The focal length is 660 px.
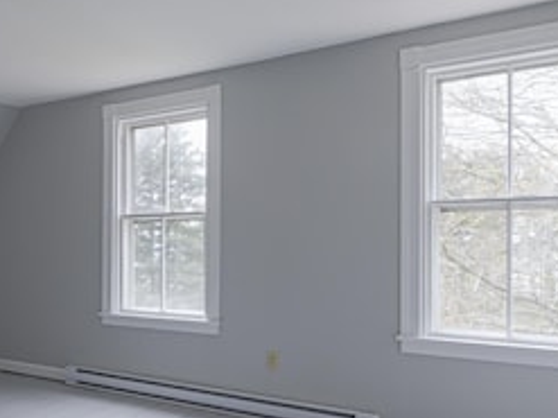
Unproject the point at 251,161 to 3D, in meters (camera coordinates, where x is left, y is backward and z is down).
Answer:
(0.21, -4.62, -0.32)

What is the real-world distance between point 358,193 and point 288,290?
77 cm

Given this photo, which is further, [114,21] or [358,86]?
[358,86]

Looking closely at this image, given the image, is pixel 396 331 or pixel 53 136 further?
pixel 53 136

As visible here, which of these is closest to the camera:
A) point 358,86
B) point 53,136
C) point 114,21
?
point 114,21

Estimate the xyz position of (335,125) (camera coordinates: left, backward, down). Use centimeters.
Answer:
(-31, -436, -51)

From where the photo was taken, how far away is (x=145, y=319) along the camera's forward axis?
194 inches

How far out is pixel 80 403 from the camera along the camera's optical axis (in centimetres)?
454

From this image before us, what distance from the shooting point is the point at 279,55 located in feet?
14.8

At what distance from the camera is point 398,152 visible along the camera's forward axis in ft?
13.7

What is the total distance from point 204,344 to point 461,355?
1.70m

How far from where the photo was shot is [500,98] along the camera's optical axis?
13.3 ft

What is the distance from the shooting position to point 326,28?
405 centimetres

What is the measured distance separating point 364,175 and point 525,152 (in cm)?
83

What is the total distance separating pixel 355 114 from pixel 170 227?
1.61 m

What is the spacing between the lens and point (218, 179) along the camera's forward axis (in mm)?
4718

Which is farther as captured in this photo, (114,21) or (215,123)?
(215,123)

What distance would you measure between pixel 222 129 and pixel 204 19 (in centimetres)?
111

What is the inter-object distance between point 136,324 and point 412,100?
2.51 metres

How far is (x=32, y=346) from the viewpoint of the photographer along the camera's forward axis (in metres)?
5.44

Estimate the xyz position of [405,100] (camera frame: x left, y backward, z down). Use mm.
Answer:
(-683, -4163, -618)

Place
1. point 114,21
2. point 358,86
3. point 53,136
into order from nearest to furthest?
point 114,21, point 358,86, point 53,136

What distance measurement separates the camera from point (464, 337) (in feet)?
13.0
